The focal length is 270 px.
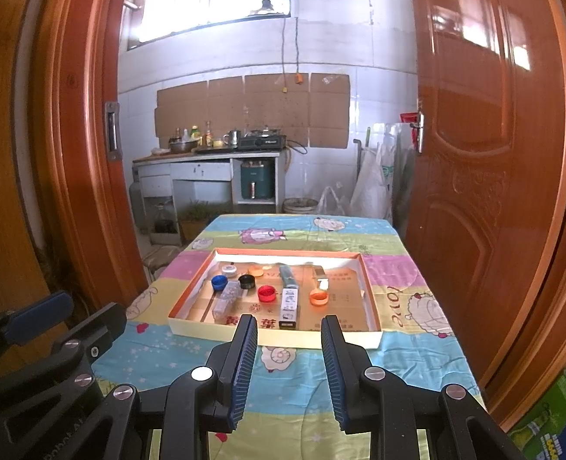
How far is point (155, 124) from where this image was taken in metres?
2.284

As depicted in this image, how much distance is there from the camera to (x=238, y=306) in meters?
0.410

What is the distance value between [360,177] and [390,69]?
1103 mm

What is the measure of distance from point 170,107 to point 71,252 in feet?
7.804

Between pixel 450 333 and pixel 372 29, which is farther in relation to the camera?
pixel 372 29

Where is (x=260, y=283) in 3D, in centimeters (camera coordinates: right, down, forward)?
(-4.1, 9.5, 46.9)

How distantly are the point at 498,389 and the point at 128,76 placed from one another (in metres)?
3.439

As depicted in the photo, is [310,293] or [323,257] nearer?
[310,293]

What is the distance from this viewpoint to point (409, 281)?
0.474 m

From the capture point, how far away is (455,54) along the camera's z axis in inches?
24.06

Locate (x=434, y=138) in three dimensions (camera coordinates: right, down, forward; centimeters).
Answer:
(58.5, -37.3, 88.8)

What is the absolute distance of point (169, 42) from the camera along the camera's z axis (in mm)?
1971

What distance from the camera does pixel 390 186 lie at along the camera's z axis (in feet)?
5.138

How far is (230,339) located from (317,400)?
148 millimetres

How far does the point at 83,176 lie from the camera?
1.013 feet

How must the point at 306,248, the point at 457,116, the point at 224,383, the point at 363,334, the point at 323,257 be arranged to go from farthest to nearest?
the point at 457,116
the point at 306,248
the point at 323,257
the point at 363,334
the point at 224,383

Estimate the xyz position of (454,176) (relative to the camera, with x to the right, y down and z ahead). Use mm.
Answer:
(568, -191, 751)

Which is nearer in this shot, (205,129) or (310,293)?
(310,293)

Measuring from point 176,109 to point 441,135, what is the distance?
88.55 inches

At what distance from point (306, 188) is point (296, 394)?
6.944 ft

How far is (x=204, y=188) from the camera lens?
87.28 inches

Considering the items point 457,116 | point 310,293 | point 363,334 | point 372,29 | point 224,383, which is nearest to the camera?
point 224,383

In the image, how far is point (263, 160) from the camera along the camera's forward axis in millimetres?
1925
